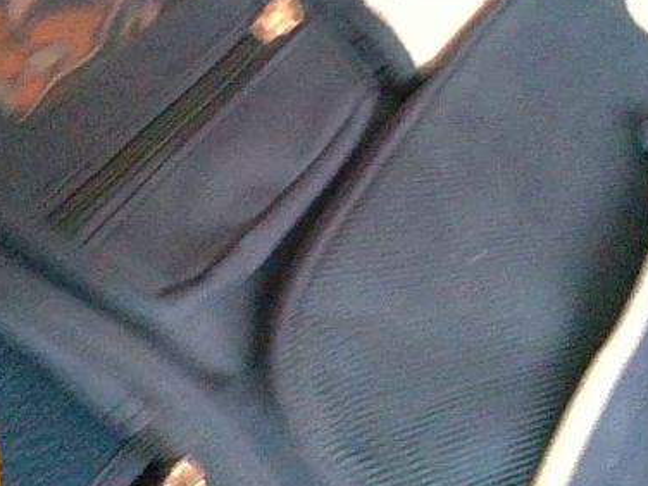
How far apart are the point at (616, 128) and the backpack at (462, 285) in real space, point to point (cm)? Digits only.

11.0

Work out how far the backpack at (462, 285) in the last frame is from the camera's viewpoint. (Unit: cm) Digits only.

21.8

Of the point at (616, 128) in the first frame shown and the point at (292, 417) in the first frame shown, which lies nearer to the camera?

point at (292, 417) in the first frame shown

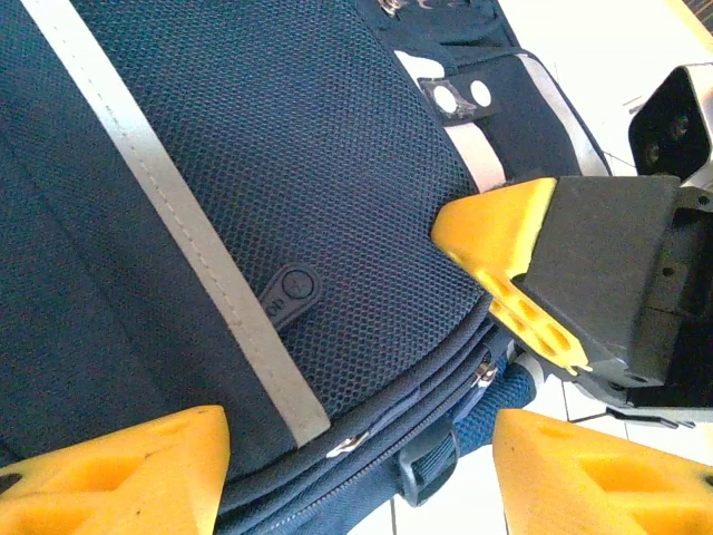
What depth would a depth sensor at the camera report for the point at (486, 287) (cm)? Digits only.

14.1

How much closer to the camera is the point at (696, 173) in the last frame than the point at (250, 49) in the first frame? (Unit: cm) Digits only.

4.9

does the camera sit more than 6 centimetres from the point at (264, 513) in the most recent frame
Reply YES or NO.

YES.

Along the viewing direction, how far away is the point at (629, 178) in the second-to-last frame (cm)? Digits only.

26.9

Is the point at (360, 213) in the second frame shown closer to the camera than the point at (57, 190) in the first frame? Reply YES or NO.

YES.

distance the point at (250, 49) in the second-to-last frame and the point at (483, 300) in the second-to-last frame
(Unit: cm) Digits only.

10.8

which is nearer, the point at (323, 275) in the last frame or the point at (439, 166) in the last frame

point at (323, 275) in the last frame

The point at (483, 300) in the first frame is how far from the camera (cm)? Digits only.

22.1

